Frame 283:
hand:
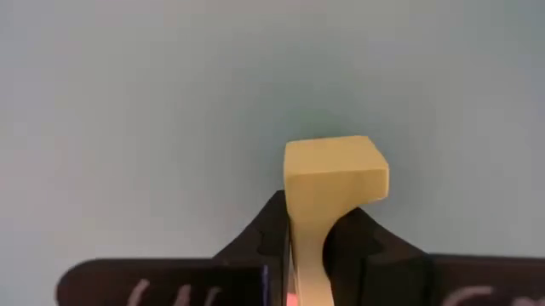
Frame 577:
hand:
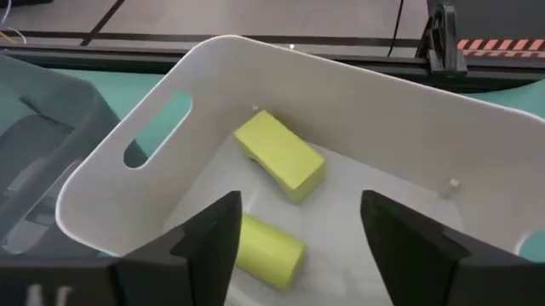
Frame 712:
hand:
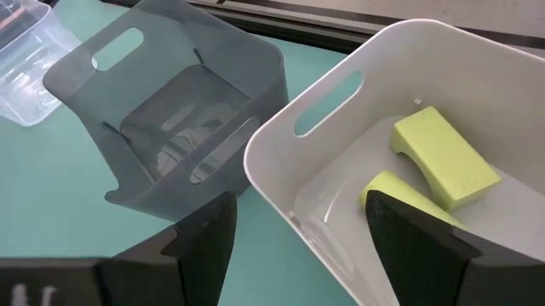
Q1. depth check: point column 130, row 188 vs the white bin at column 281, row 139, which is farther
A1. Point column 130, row 188.

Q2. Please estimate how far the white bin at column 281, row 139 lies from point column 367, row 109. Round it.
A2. I'd say 3 in.

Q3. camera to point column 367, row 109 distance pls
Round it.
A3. Roughly 8 in.

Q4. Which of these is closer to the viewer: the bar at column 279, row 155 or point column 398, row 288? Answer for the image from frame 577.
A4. The closer one is point column 398, row 288.

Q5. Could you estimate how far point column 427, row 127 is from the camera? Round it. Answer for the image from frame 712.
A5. Maybe 7 in.

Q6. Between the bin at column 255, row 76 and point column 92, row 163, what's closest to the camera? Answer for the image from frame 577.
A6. Point column 92, row 163 is closer.

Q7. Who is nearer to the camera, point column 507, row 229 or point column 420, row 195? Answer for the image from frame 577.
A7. That's point column 507, row 229.

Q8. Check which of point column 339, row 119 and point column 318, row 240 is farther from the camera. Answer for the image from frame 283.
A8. Point column 339, row 119, I'd say.

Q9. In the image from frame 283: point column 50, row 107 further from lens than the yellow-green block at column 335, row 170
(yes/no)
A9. Yes

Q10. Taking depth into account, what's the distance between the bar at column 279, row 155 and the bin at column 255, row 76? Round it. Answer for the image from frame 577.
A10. About 2 in.

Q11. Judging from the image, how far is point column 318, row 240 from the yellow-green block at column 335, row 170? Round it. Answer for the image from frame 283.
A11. Looks like 1 in.

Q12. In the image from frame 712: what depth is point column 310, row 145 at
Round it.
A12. It's 7 in away.

